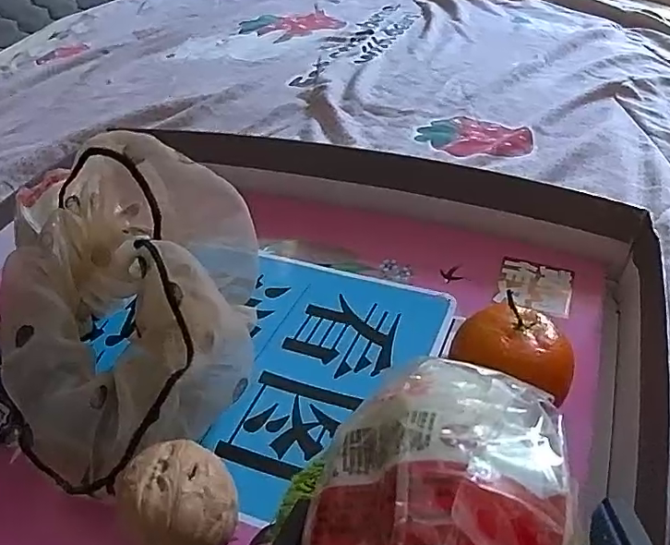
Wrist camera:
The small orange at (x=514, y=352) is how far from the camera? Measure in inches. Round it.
6 inches
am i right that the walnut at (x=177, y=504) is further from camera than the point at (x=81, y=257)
nope
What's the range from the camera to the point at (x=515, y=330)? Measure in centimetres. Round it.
16 centimetres
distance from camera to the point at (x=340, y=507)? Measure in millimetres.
91 millimetres
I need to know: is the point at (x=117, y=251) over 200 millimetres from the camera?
nope
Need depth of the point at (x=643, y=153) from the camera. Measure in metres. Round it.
0.32 metres
